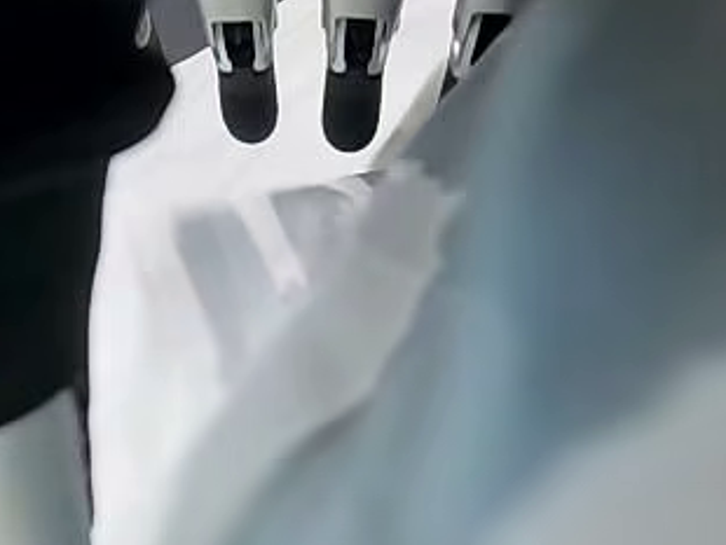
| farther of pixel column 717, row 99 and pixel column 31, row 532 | pixel column 717, row 99 |
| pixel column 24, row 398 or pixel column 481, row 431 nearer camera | pixel column 24, row 398 |
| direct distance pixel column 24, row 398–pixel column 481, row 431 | 3 inches |
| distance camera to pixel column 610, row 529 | 5 inches |
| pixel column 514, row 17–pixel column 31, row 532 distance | 5 inches |
